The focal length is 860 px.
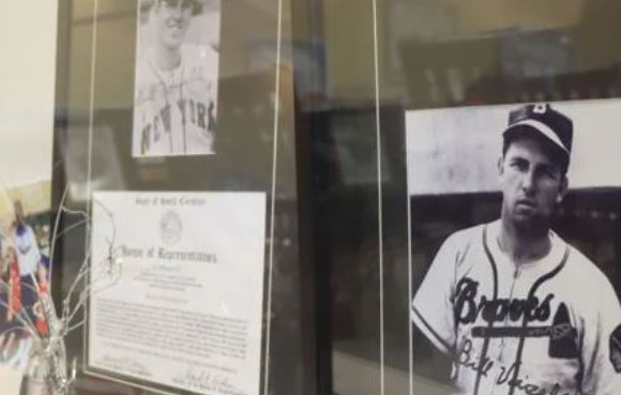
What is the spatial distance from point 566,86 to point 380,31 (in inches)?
6.9

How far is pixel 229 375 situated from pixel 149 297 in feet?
0.48

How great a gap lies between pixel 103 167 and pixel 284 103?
0.29 metres

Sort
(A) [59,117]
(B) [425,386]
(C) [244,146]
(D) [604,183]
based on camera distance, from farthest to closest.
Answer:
(A) [59,117], (C) [244,146], (B) [425,386], (D) [604,183]

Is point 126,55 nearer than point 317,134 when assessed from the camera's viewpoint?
No

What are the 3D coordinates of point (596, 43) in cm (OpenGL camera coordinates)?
(19, 10, -60)

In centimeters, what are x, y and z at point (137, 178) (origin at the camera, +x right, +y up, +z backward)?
(-20, 2, -100)

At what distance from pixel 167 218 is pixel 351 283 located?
289 millimetres

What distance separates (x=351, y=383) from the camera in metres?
0.76

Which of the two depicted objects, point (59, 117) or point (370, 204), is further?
point (59, 117)

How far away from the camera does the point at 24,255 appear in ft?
4.09

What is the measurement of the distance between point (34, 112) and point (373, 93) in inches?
31.1

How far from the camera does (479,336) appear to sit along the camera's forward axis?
0.67 metres

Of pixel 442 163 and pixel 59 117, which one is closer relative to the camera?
pixel 442 163

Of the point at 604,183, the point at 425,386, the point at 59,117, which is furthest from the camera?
the point at 59,117

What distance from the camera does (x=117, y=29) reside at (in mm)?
1039

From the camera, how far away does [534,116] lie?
63 centimetres

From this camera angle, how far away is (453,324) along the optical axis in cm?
69

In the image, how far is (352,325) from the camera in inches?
29.8

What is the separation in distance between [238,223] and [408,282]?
0.79ft

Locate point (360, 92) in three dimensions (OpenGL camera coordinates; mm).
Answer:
(42, 89, -746)

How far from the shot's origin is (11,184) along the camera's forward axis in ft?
4.58

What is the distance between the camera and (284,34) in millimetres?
865
